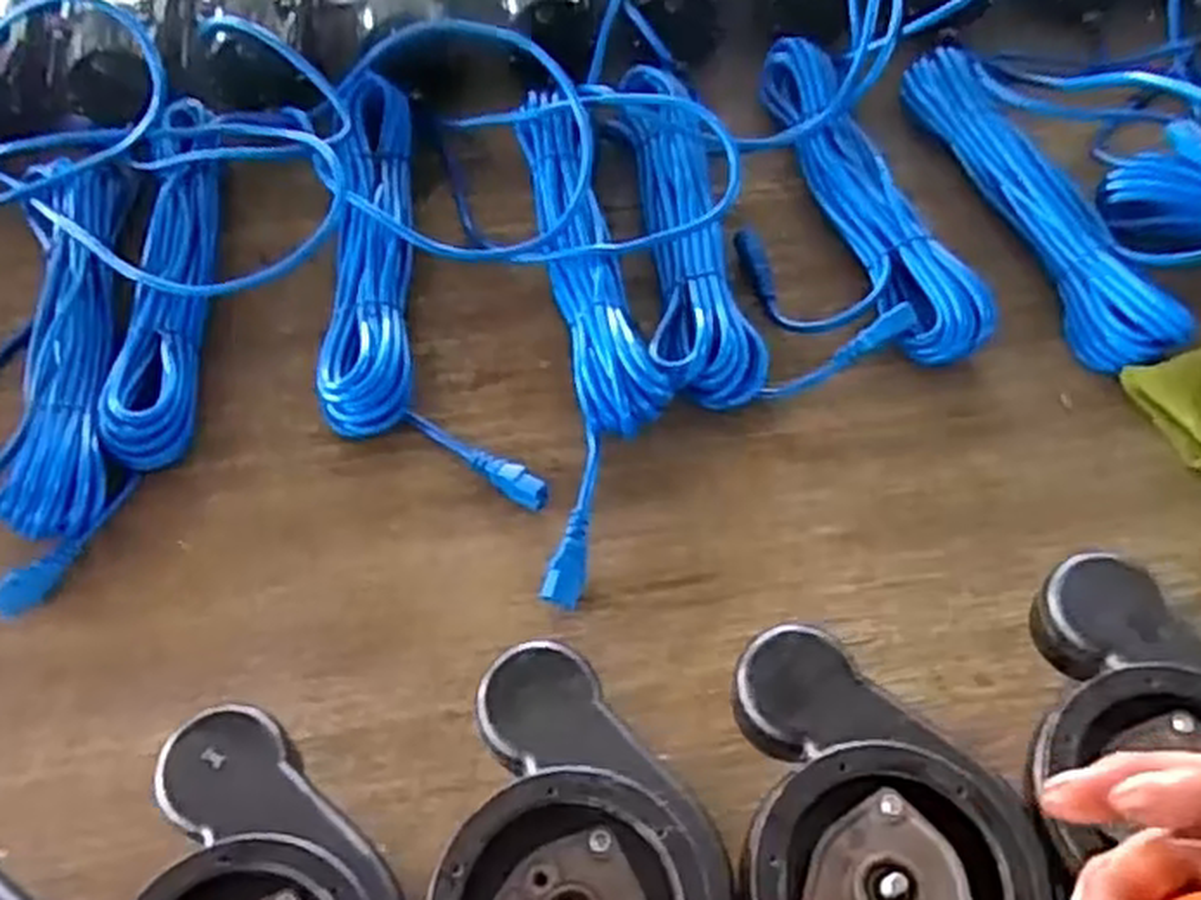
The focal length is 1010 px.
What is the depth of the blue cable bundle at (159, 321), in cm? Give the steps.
Opposite edges: (197, 99), (135, 470)
Actual size ≈ 29.1 cm
Apparent size = √((197 − 135)² + (470 − 99)²) = 376 px
Distance from the camera = focal length × actual size ÷ apparent size = 1010 × 29.1 ÷ 376 = 78.2 cm
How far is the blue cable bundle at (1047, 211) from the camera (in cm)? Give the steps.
Opposite edges: (906, 72), (1158, 360)
Actual size ≈ 30.4 cm
Apparent size = √((1158 − 906)² + (360 − 72)²) = 383 px
Distance from the camera = focal length × actual size ÷ apparent size = 1010 × 30.4 ÷ 383 = 80.2 cm
